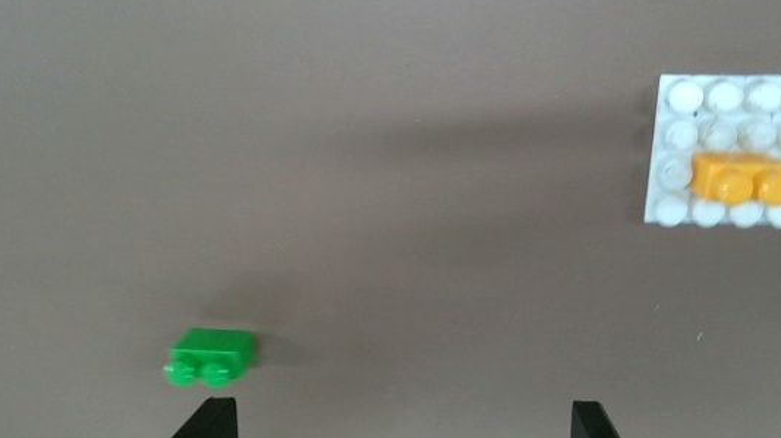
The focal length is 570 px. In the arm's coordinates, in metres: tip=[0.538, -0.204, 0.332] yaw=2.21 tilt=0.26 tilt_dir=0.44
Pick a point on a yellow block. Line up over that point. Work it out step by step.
Yellow block: pixel (733, 179)
Spot straight below the gripper: (450, 136)
Gap right in the image ≈ 0.217 m
Gap up in the image ≈ -0.021 m
Image right, in the arm's axes = (cos(yaw), sin(yaw)) = (cos(2.21), sin(2.21)) = (-0.597, 0.803)
Image up, in the arm's axes = (-sin(yaw), cos(yaw)) = (-0.803, -0.597)
Move = gap right × image right + gap up × image up = 0.217 × (-0.597, 0.803) + (-0.021) × (-0.803, -0.597) = (-0.113, 0.187) m
New position = tip + move = (0.538, -0.204) + (-0.113, 0.187) = (0.425, -0.017) m
Distance to move = √((-0.113)² + 0.187²) = 0.218 m
Lined up before moving (within 0.02 m)? 0.218 ≥ 0.02, so no
